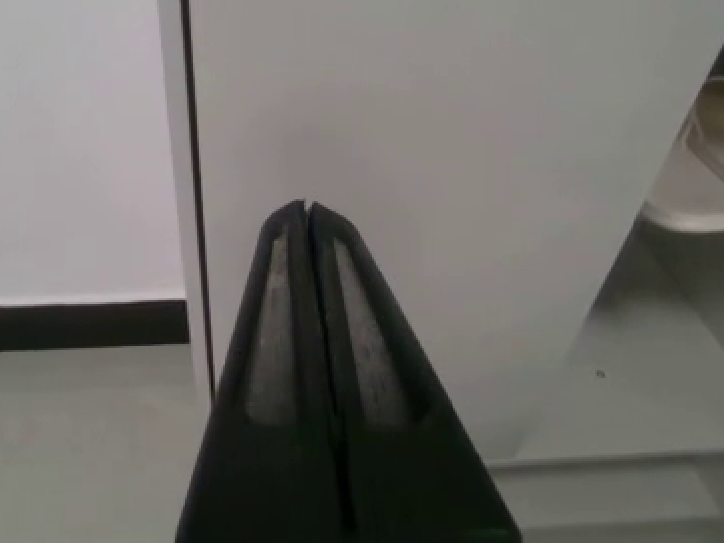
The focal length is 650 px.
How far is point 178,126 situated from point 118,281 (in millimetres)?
458

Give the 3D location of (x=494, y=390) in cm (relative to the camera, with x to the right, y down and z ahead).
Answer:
(8.7, 8.1, 46.7)

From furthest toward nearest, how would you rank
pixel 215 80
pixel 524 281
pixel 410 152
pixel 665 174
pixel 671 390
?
pixel 671 390, pixel 665 174, pixel 524 281, pixel 410 152, pixel 215 80

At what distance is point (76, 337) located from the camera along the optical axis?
2.308 ft

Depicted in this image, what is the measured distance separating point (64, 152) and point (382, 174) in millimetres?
380

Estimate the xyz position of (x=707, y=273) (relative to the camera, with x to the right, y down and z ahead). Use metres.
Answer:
(0.325, 0.001, 0.686)

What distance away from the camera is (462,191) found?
1.093 feet

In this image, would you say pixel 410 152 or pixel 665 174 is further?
pixel 665 174

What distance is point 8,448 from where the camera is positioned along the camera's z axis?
24.84 inches

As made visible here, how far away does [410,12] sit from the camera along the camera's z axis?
10.31 inches

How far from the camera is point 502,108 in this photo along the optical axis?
1.000ft

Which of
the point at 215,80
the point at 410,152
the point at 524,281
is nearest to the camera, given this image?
the point at 215,80

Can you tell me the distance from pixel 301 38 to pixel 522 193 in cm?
14.5

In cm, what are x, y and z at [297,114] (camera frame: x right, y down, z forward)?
(-2.9, -6.8, 28.0)

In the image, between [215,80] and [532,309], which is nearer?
[215,80]

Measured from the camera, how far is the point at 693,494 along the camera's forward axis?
27.42 inches

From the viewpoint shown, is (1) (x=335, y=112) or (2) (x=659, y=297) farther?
(2) (x=659, y=297)

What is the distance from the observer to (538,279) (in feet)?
1.290

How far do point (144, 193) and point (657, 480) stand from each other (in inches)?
22.63

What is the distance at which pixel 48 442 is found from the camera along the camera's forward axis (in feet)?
2.107

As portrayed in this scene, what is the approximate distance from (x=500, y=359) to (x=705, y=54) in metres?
0.209

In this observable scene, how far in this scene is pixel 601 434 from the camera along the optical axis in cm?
58.9

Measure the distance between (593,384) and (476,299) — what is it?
280 millimetres
